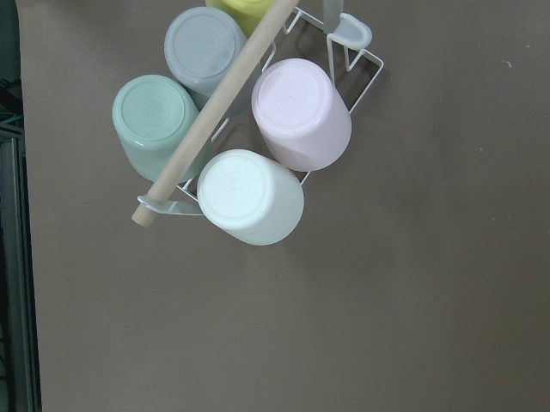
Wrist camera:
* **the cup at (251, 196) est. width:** 6 cm
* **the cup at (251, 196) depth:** 27 cm
